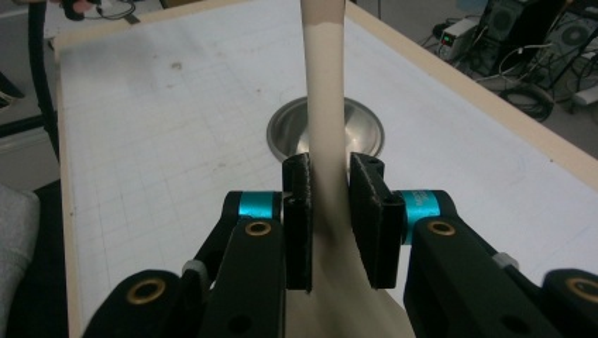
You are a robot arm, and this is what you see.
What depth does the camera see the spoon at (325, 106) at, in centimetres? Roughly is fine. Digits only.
9

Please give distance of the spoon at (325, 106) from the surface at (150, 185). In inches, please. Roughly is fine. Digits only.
12

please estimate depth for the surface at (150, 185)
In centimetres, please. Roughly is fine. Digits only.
34

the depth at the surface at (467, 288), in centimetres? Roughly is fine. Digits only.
5

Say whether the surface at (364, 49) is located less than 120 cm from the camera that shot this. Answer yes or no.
yes

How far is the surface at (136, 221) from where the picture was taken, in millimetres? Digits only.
311

